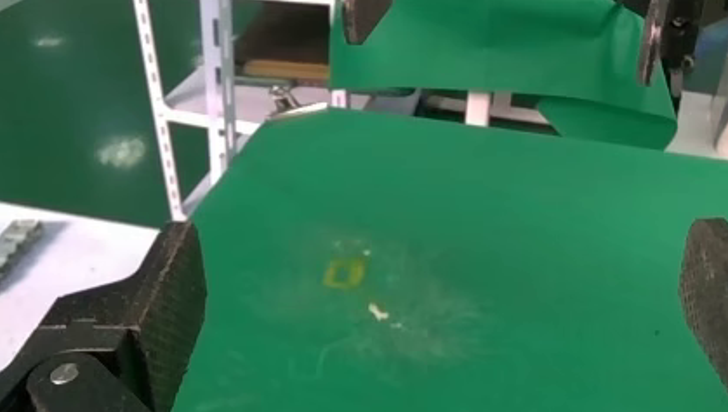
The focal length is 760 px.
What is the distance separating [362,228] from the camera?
0.695 meters

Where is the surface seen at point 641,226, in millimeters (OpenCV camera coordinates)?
(265, 20, 713)

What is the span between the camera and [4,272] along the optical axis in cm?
82.2

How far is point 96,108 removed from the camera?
266.6 centimetres

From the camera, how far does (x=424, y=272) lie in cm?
64.9

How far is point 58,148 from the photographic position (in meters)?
2.434

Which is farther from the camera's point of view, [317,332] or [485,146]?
[485,146]

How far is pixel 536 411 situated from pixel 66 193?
6.515 feet

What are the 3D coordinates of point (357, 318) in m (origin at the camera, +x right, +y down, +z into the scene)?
(-0.005, 0.089, 0.599)

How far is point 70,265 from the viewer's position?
838mm

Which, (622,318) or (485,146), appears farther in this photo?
(485,146)

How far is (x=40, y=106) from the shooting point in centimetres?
264.9

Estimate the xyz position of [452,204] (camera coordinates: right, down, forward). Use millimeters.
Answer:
(86, -2, 731)

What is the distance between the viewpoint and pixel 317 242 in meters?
0.677

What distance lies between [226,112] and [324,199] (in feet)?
0.422

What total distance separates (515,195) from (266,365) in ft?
1.050

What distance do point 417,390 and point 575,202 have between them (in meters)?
0.296

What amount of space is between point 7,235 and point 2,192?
5.014 ft

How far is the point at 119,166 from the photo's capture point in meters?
2.374

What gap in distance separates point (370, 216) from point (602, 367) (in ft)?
0.829
